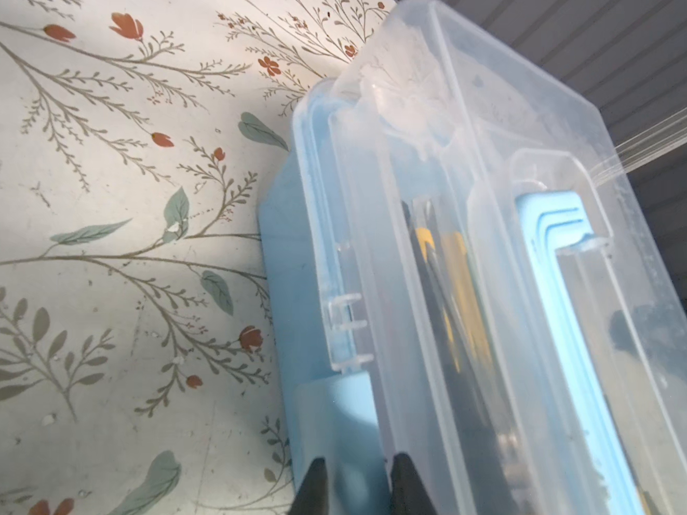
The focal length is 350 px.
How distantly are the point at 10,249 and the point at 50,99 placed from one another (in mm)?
69

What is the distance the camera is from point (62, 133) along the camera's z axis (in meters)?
0.163

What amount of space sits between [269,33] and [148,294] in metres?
0.193

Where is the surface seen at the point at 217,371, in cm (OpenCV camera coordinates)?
(-5.7, 4.9, 16.0)

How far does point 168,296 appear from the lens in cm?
16.1

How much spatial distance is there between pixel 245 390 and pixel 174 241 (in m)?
0.074

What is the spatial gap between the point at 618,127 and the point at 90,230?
779 millimetres

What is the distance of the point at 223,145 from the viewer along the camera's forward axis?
204mm

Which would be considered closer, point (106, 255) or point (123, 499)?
point (123, 499)

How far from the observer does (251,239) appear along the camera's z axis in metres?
0.192

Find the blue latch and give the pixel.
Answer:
[352, 423]

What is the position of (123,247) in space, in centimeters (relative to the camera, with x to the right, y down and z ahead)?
(-9.6, -0.3, 15.8)

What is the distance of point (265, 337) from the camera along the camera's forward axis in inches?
6.97

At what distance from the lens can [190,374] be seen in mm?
154

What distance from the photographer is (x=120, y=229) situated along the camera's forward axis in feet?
0.527

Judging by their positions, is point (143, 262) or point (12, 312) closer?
point (12, 312)

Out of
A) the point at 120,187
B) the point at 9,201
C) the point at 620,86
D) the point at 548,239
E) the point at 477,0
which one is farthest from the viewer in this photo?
the point at 620,86

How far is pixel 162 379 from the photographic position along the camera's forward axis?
0.484 feet
